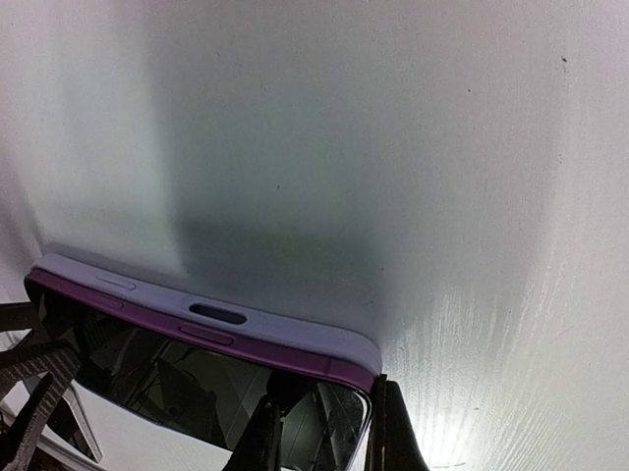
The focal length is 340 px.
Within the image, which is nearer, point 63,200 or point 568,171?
point 568,171

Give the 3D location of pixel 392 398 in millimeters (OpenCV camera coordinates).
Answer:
(22, 42, 78)

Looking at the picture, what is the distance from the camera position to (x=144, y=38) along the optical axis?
76 mm

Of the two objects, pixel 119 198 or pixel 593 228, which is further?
pixel 119 198

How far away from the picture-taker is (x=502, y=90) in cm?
6.4

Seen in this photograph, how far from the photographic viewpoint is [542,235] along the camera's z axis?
7.5 centimetres

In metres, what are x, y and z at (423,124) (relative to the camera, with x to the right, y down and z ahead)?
(0.027, -0.026, 0.072)

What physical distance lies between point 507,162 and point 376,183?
0.03 metres

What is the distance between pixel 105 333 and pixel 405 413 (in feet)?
0.33

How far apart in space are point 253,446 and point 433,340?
61mm

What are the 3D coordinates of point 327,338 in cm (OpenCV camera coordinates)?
(0.6, 3.0, 9.6)

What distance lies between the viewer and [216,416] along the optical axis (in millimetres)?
105

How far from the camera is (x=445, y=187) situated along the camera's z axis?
0.252 ft

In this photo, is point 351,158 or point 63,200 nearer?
point 351,158

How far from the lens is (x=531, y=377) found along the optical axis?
0.09 metres

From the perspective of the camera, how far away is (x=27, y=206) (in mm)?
115

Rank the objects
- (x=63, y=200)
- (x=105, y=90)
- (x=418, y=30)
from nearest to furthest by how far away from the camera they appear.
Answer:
(x=418, y=30) < (x=105, y=90) < (x=63, y=200)

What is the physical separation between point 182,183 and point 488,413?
0.441ft

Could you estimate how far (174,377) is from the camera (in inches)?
4.03

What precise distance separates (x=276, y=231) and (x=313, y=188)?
0.053 ft

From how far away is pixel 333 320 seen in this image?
0.327 ft

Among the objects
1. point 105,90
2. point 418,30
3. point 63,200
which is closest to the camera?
point 418,30
